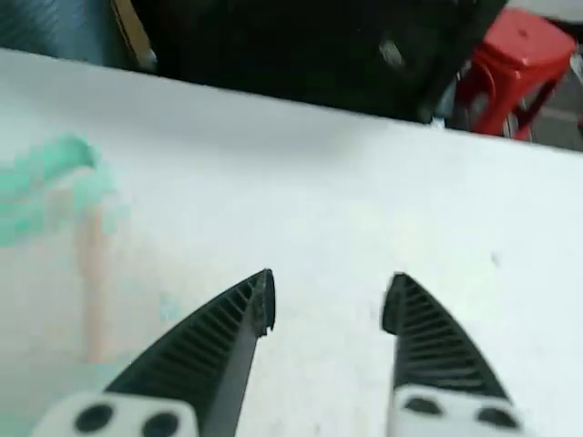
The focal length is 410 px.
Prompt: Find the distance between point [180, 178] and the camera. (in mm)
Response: 412 mm

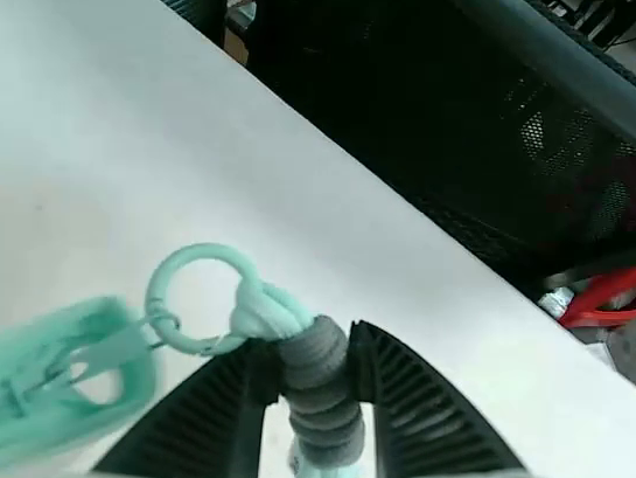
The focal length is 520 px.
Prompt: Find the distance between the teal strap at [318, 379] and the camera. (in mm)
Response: 120 mm

